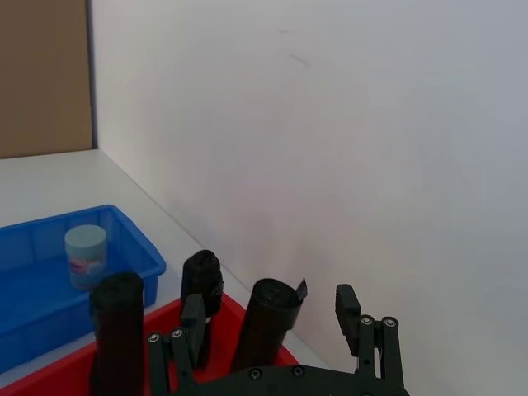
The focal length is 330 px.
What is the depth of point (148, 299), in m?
0.443
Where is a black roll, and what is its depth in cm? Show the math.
Location: (274, 307)
Edges: (244, 318), (286, 331)
Apparent size = sqrt((286 - 244)**2 + (331 - 318)**2) = 44 px
Real size ~ 4.1 cm
Distance = focal length * real size / apparent size = 330 * 4.1 / 44 = 30.7 cm
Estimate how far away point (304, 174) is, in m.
0.394
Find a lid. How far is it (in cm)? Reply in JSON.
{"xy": [85, 241], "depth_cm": 42.0}
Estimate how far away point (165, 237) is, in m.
0.596
